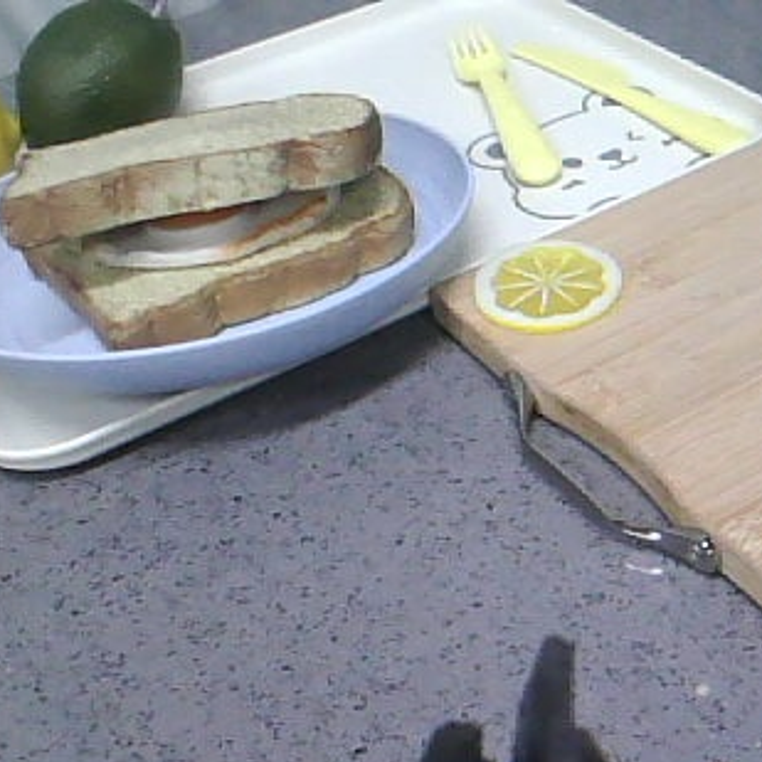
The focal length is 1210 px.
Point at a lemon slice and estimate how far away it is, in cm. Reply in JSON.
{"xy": [553, 282], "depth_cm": 46.4}
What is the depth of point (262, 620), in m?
0.383
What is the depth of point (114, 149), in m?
0.449
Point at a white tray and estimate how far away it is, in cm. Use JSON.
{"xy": [314, 48], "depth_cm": 67.3}
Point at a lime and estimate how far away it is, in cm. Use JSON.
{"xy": [99, 62], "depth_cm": 56.4}
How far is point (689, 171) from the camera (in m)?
0.521
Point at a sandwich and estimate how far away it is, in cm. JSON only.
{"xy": [215, 223], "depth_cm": 45.1}
